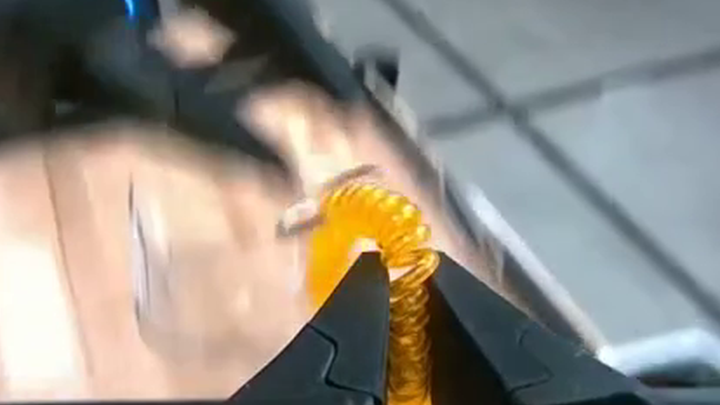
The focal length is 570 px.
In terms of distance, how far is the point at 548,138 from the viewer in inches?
82.76

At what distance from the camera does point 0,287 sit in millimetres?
462

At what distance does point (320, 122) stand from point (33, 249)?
321mm

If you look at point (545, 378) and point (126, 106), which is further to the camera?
point (126, 106)

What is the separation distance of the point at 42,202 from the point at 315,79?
45.9cm

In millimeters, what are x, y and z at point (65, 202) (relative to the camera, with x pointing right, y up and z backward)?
(-278, 0, -531)

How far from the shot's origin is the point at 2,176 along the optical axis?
542 mm

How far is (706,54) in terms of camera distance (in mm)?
2692

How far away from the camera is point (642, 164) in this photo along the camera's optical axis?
206.7 cm

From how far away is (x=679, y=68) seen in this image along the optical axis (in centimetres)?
256.2

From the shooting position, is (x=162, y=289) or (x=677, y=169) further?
(x=677, y=169)

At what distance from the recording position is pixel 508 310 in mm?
81

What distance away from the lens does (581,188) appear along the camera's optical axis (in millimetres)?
1934

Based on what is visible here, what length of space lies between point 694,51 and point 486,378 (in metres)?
3.159

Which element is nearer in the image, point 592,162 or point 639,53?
point 592,162

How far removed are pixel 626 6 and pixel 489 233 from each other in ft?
9.484

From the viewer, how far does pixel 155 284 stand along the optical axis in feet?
1.586

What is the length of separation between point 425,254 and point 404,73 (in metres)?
2.257

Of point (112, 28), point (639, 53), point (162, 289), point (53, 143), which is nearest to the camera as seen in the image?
point (112, 28)

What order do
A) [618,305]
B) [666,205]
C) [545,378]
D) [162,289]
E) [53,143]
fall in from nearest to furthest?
1. [545,378]
2. [162,289]
3. [53,143]
4. [618,305]
5. [666,205]

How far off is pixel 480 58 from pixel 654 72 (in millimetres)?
809

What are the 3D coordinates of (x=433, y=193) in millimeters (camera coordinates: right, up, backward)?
(78, 9, -596)

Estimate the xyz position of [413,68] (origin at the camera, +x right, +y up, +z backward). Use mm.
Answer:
(218, 550, -2309)
